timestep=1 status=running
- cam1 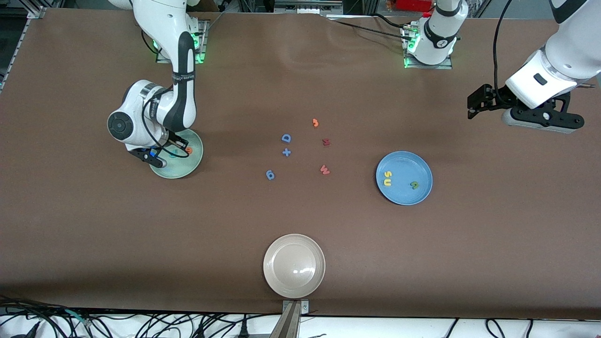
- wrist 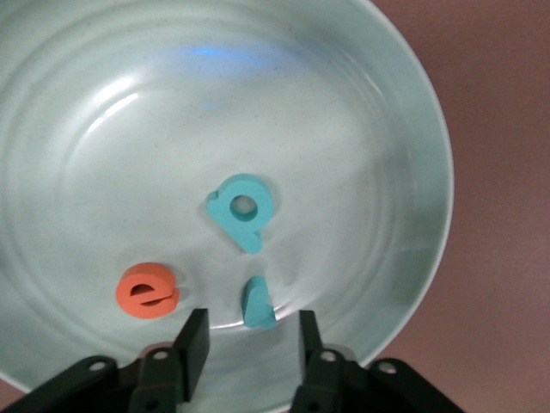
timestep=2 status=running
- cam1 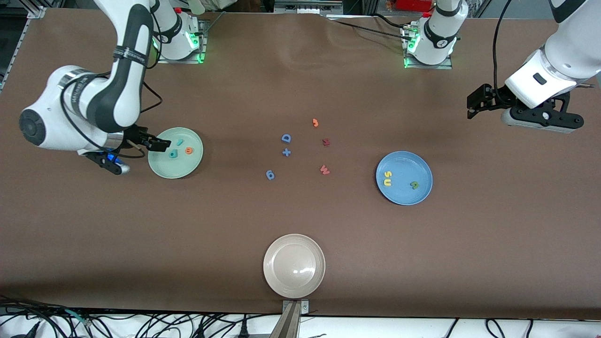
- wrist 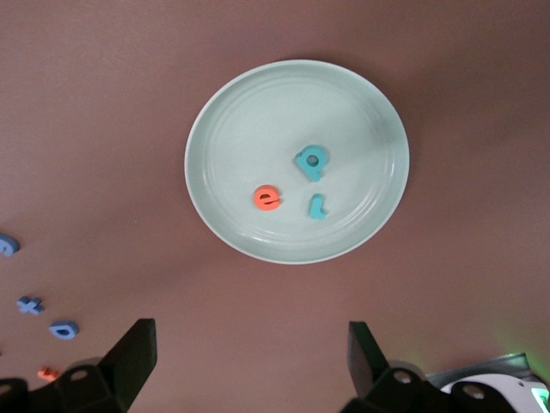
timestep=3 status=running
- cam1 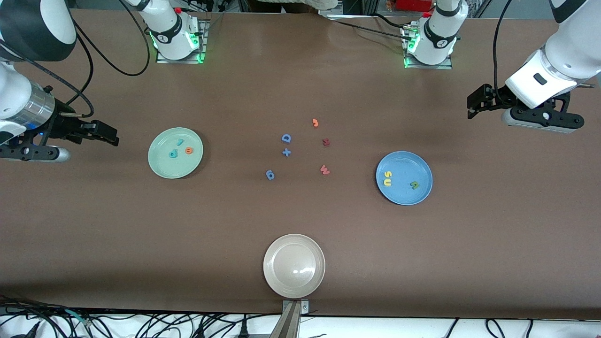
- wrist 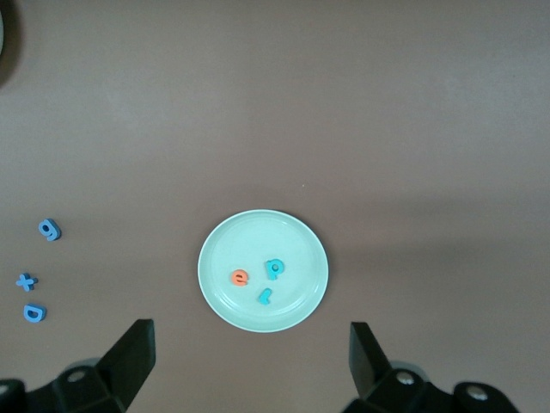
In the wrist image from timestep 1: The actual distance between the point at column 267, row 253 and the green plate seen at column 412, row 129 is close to 8 cm.
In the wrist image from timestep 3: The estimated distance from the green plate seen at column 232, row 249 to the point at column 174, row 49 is 30 cm.
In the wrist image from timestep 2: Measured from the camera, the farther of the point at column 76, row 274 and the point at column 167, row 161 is the point at column 76, row 274.
